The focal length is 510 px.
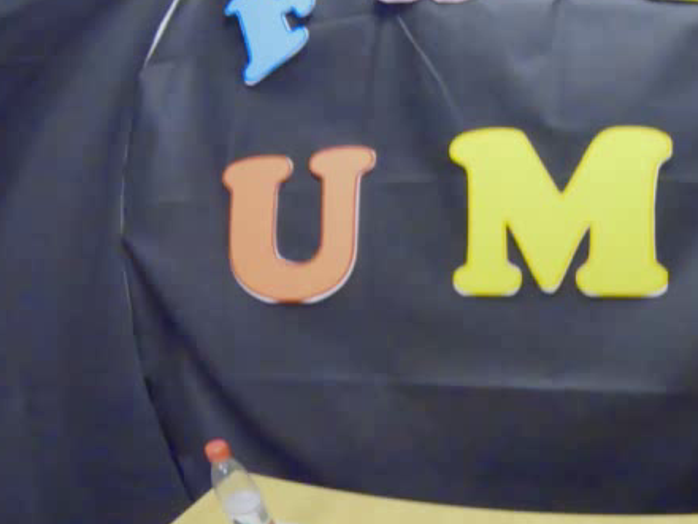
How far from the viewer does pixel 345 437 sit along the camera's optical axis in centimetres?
93.3

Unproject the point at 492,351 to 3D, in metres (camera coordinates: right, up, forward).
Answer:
(0.236, -0.169, 0.807)

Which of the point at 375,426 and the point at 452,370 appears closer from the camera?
the point at 452,370

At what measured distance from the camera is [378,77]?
88.3 cm

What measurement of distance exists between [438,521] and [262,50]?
3.469 ft

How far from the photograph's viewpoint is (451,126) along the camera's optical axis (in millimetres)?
828

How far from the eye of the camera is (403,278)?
2.856 feet

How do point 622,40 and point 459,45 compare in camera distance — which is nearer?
point 622,40

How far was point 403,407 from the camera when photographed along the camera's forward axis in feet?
2.874

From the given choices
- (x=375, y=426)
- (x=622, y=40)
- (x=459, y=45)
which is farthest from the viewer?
(x=375, y=426)

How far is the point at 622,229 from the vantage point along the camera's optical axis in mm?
712

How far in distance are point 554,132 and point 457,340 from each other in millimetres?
420

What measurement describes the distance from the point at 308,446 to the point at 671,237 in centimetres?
80.7

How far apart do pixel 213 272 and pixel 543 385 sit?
0.702 meters

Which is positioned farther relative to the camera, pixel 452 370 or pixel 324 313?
pixel 324 313

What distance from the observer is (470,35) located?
80.7cm

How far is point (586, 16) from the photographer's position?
0.720 metres

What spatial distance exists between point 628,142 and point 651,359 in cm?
41.2

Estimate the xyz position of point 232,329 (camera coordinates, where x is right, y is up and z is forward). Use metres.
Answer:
(-0.250, -0.138, 1.027)

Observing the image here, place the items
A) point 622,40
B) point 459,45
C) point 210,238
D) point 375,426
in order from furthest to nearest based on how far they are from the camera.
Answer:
1. point 210,238
2. point 375,426
3. point 459,45
4. point 622,40

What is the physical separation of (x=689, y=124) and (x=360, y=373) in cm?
73.9

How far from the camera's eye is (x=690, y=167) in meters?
0.659

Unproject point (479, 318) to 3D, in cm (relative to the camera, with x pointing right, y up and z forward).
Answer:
(21.6, -10.6, 81.6)
